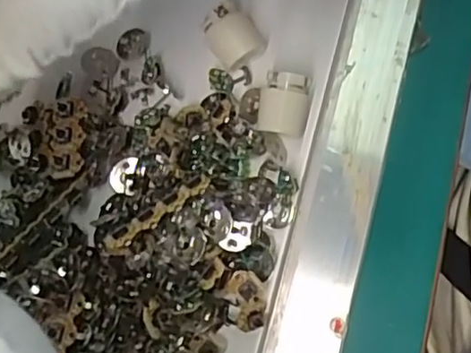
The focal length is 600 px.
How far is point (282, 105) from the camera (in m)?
0.25
